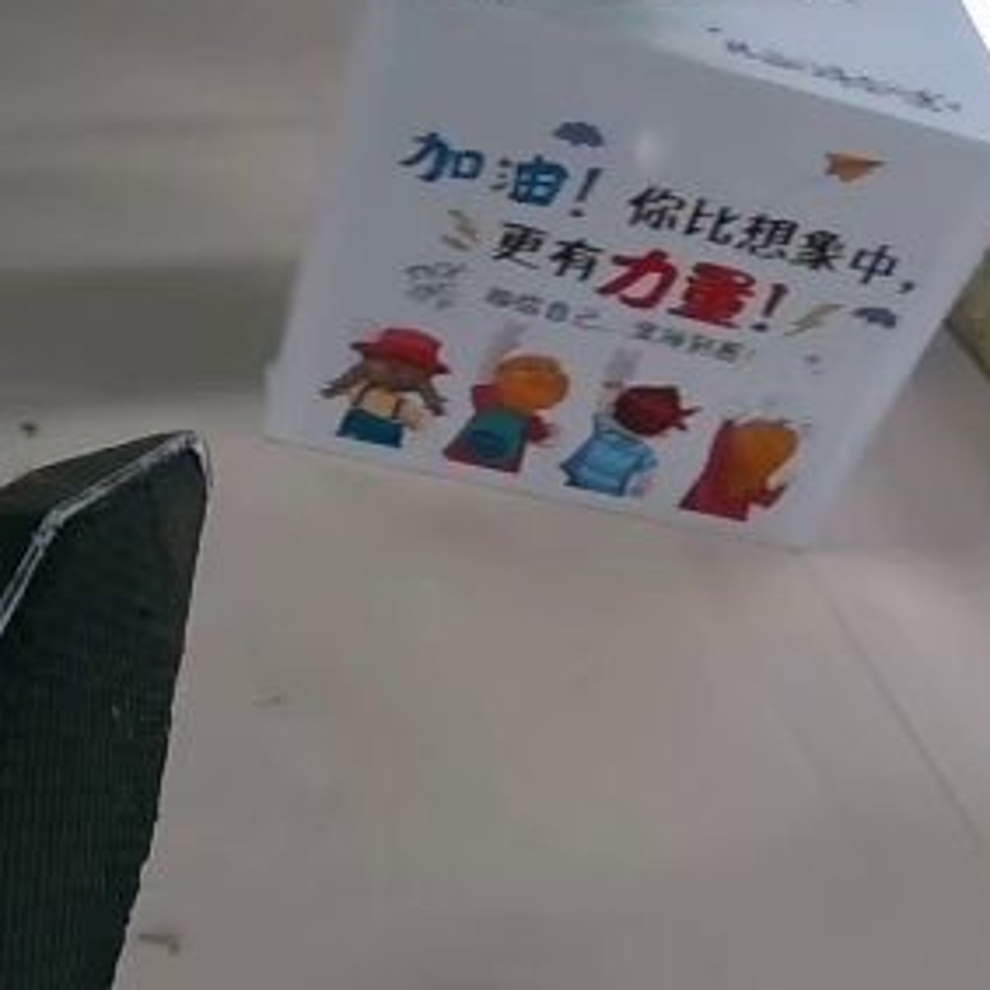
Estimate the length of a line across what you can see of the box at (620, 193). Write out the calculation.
Actual span ~ 15.7 cm
Opposite edges: (345, 124), (963, 279)
Span in pixels = sqrt((963 - 345)**2 + (279 - 124)**2) = 637 px
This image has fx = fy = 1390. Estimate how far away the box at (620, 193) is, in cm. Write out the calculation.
Depth = focal length * actual span / span in pixels = 1390 * 15.7 / 637 = 34.3 cm
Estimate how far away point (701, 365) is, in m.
0.37
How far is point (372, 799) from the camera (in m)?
0.32
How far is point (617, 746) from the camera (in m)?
0.35
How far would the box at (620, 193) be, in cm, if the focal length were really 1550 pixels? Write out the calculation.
Depth = focal length * actual span / span in pixels = 1550 * 15.7 / 637 = 38.2 cm
